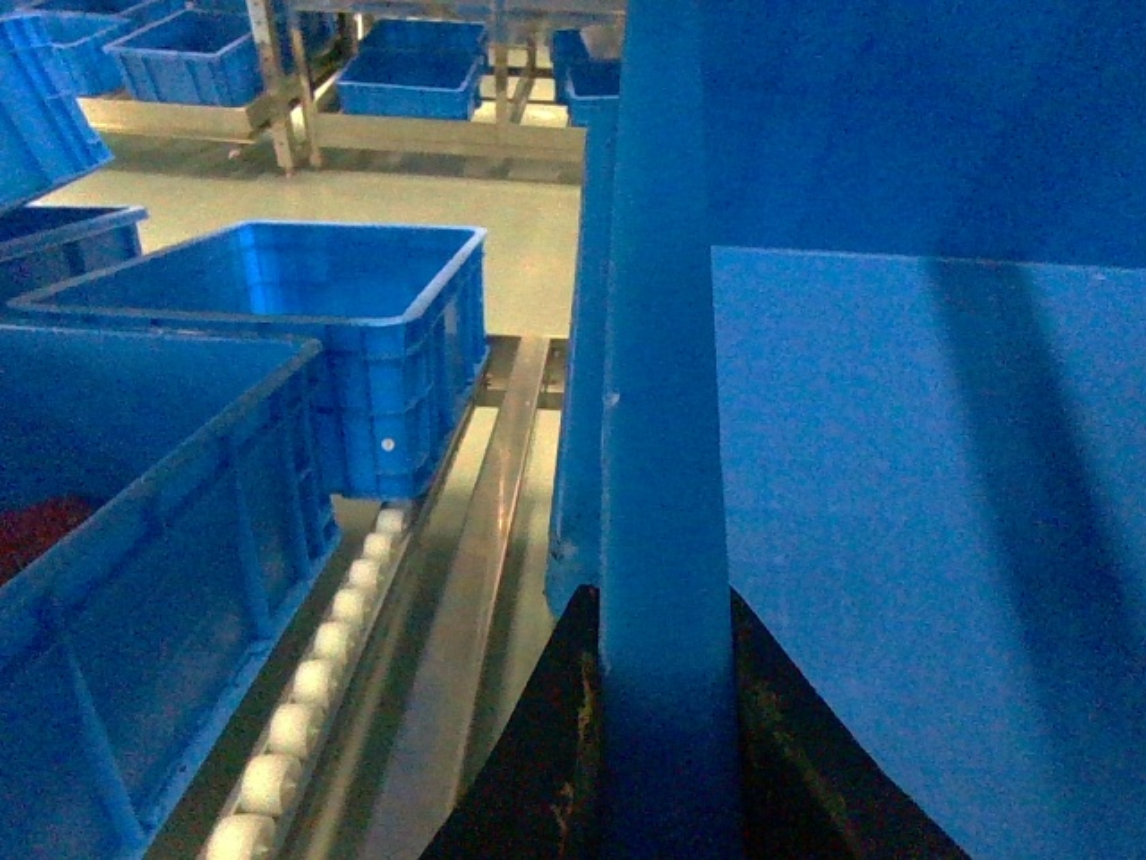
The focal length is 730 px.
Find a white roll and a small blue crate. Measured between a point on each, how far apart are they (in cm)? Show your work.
White roll: at (256, 832), depth ≈ 36.0 cm
Small blue crate: at (140, 627), depth ≈ 33.2 cm
Difference across the image ≈ 11.7 cm
Depth difference = 36.0 - 33.2 = 2.8 cm
Straight-line distance = √(difference across the image² + depth difference²) = √(11.7² + 2.8²) = 12.0 cm
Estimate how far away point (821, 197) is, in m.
0.275
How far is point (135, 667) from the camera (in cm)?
33.2
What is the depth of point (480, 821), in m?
0.062
